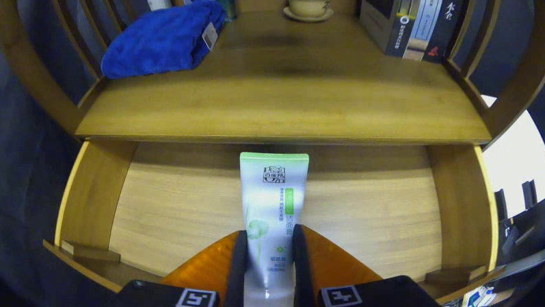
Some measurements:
### What's the distance from my viewpoint to the open wooden drawer at (167,212)? Tell me briefly.
Depth: 11.8 in.

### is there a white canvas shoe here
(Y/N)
N

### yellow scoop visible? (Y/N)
N

